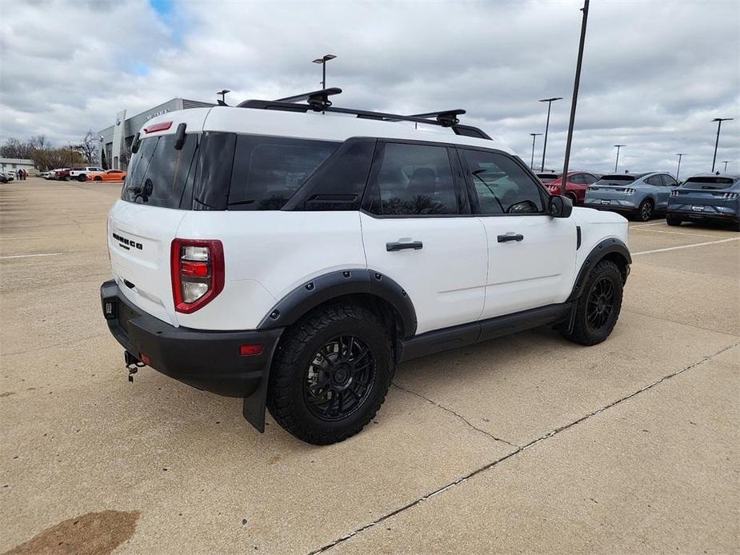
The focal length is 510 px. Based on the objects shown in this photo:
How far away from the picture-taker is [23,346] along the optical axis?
429cm

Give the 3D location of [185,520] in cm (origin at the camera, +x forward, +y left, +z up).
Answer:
(228, 83, -109)

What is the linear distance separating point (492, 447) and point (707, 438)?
4.41 feet

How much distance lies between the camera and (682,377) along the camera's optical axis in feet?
13.0

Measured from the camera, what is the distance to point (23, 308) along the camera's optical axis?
5.40 m

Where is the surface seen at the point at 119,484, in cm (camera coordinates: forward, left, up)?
(251, 124, -102)

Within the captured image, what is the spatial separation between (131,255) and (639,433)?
3.19 meters

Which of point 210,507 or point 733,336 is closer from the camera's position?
point 210,507

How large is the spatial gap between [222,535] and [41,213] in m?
17.9

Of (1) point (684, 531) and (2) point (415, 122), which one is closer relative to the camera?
(1) point (684, 531)

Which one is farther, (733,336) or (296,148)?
(733,336)

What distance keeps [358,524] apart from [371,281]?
4.04ft

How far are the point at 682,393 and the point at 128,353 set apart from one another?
3.80m

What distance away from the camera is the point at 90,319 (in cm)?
507

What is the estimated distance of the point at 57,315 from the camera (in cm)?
518

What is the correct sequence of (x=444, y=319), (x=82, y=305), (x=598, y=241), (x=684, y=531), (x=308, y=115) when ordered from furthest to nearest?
(x=82, y=305) > (x=598, y=241) > (x=444, y=319) > (x=308, y=115) > (x=684, y=531)

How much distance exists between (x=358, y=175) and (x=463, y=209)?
87 centimetres

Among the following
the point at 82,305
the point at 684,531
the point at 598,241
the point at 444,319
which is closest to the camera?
the point at 684,531

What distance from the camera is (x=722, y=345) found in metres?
4.75

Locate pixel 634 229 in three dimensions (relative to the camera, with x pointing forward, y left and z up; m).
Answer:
(14.42, -7.48, 1.35)

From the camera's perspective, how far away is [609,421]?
3225mm

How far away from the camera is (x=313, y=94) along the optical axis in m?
2.92

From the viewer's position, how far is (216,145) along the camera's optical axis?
2.52 m
